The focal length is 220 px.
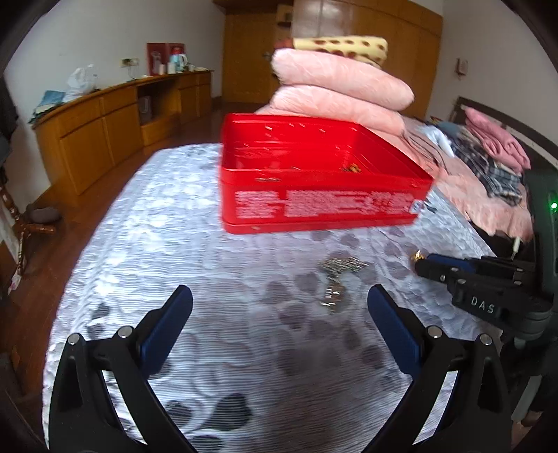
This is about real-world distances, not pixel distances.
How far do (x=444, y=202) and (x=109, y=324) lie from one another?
1.616ft

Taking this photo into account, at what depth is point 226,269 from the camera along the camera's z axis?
6.81 inches

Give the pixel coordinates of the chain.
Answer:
(341, 266)

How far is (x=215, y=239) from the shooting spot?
197mm

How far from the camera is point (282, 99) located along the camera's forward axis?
832mm

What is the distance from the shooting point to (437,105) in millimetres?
2153

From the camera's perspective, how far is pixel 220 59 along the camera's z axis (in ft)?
9.49

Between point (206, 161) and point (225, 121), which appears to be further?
point (206, 161)

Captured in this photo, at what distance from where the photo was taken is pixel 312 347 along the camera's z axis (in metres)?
0.13

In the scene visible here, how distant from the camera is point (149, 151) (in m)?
1.44

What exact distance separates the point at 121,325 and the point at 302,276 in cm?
15.4

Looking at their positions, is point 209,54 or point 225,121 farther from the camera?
point 209,54

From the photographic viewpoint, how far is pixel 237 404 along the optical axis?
95mm

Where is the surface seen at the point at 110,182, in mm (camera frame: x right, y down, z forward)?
(-1140, -312, 1072)

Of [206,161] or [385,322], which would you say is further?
[206,161]

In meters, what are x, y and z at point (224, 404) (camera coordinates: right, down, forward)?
(-0.034, 0.105, 0.093)

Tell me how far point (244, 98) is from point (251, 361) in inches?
163.18

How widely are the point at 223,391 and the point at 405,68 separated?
3784 mm
